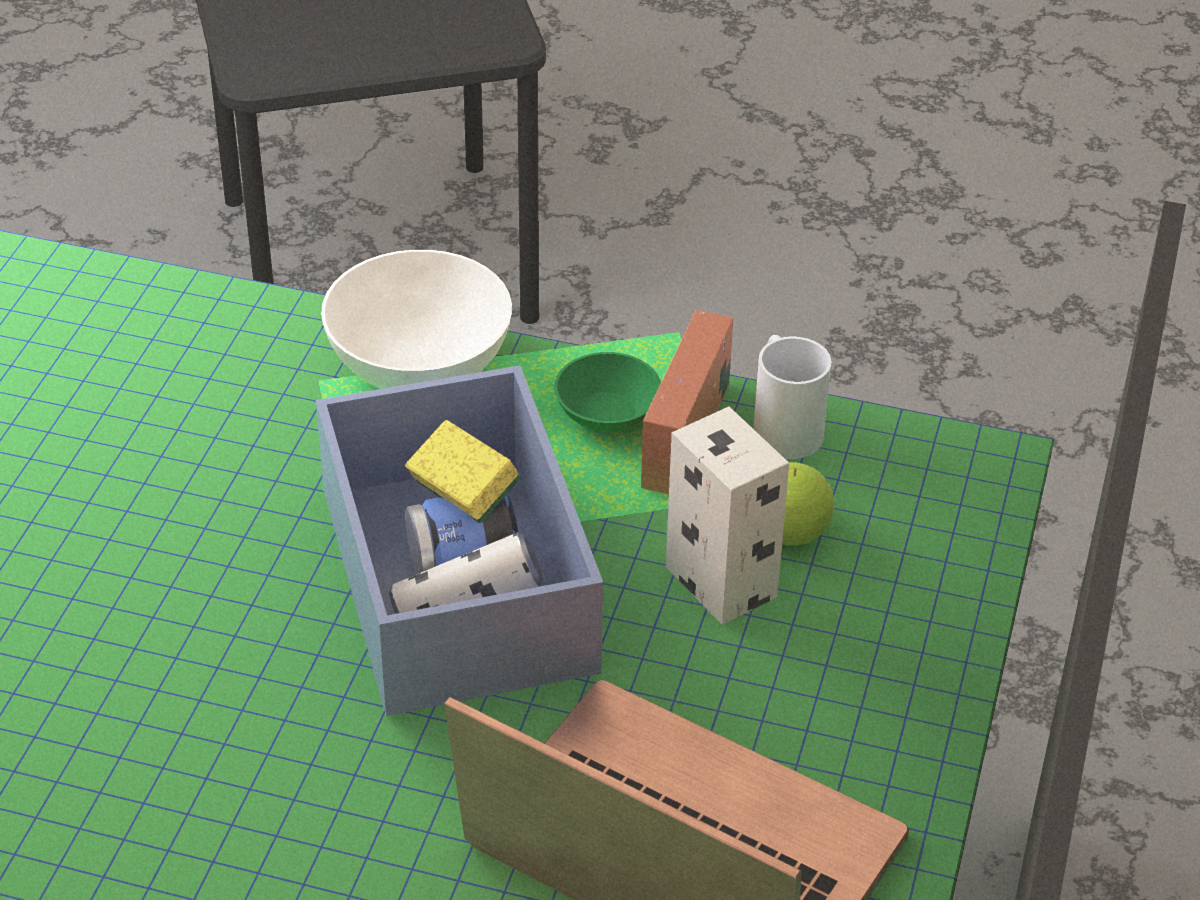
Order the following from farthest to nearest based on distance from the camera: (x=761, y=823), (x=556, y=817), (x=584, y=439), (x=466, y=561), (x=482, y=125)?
1. (x=482, y=125)
2. (x=584, y=439)
3. (x=466, y=561)
4. (x=761, y=823)
5. (x=556, y=817)

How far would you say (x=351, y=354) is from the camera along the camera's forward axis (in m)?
2.395

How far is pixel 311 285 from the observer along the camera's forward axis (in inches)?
140.20

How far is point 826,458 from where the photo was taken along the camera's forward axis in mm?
2404

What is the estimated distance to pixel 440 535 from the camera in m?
2.214

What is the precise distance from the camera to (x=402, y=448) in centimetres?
233.8

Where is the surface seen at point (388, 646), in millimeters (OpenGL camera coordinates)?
(-184, -171, -2088)

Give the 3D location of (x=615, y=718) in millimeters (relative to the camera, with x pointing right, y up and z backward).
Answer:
(14, -239, -2135)

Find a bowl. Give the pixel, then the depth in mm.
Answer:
(606,390), 2467 mm

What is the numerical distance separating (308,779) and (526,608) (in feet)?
0.792

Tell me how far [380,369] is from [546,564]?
0.890 ft

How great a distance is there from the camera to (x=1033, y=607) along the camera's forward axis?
3.099 meters

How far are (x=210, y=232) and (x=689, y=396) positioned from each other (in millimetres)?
1510

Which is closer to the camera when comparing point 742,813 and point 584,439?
point 742,813

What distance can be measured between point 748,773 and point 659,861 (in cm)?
23.6

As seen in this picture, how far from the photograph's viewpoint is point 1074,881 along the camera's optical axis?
2.779 meters

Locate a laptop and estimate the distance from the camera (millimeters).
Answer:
[646,837], 1859 millimeters

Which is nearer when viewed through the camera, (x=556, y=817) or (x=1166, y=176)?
(x=556, y=817)

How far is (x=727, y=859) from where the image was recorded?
1812mm
